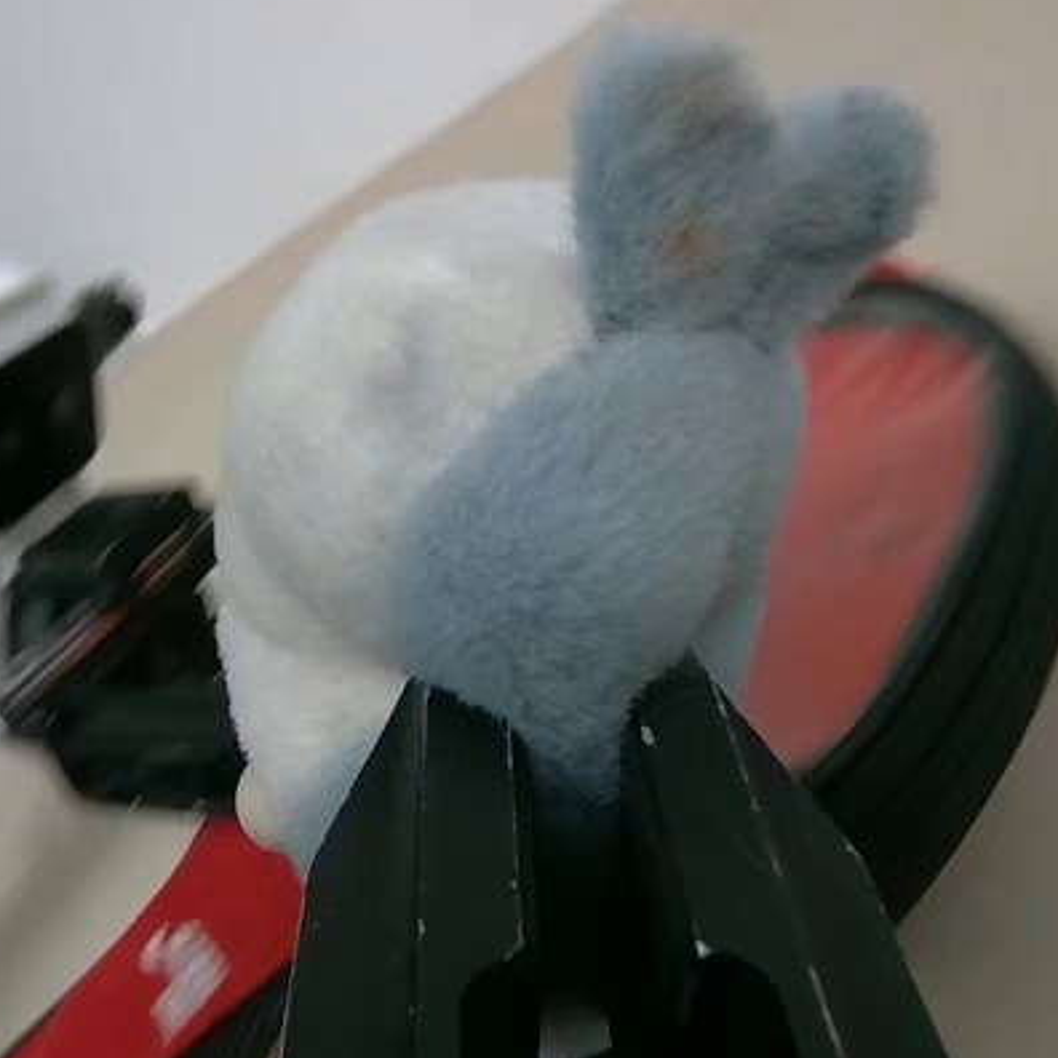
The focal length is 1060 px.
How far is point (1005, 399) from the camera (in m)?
0.200
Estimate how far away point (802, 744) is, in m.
0.172
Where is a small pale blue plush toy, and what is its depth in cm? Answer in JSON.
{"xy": [514, 450], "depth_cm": 7.8}
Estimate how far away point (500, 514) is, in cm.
7.6
